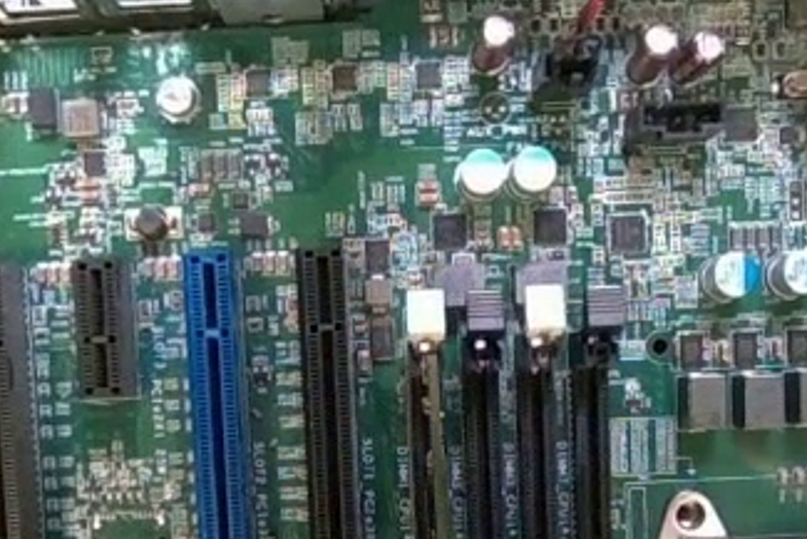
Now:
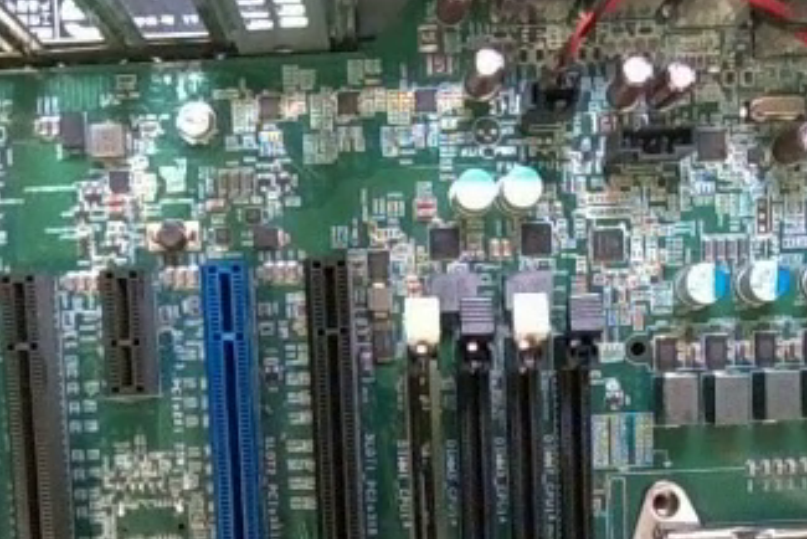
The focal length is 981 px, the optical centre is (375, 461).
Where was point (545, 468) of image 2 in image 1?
[558, 476]
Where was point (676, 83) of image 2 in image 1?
[704, 54]
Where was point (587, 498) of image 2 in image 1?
[604, 509]
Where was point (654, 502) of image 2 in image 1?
[677, 514]
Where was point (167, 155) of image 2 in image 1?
[146, 135]
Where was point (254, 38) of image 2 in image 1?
[240, 5]
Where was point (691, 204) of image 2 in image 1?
[718, 189]
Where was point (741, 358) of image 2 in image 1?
[772, 357]
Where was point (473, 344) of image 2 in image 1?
[480, 341]
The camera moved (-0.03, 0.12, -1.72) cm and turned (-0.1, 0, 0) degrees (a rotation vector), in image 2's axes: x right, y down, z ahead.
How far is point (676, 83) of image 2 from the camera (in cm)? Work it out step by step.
Match in image 1: (704, 54)
Lens distortion: small
Corrected for the turn = (704, 54) rotated by (0.1, 0, 0) degrees = (704, 52)
Parallax in y = 52 - 83 = -31 px
Pixels from centre = 52 - 461 = -409 px
Depth = (focal length · move down - pixels from centre · move ahead) / parallax = (981 · 0.12 - (-409) · (-1.72)) / (-31) = (117.72 - 703.48) / (-31) = -585.76 / (-31) = 18.9 cm
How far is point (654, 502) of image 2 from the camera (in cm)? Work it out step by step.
Match in image 1: (677, 514)
Lens distortion: small
Corrected for the turn = (677, 514) rotated by (0.1, 0, 0) degrees = (677, 512)
Parallax in x = 677 - 654 = 23 px
Pixels from centre = 677 - 375 = 302 px
Depth = (focal length · move right - pixels from centre · move ahead) / parallax = (981 · (-0.03) - 302 · (-1.72)) / 23 = (-29.43 - (-519.44)) / 23 = 490.01 / 23 = 21.3 cm
